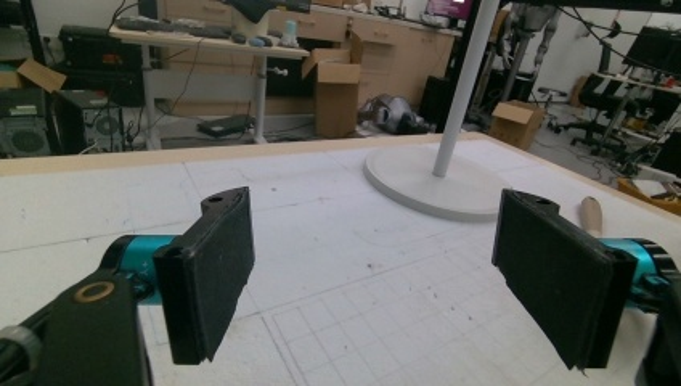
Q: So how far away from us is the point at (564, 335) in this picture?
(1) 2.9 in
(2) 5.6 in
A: 1
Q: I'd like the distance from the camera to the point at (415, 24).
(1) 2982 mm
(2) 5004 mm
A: 1
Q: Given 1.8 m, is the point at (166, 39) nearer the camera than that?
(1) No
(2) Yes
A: 2
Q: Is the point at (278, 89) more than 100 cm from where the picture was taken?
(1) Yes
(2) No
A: 1
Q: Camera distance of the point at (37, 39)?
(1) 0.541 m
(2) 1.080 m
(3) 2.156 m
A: 3
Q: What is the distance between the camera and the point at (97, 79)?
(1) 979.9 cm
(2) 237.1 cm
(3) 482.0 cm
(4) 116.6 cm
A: 2
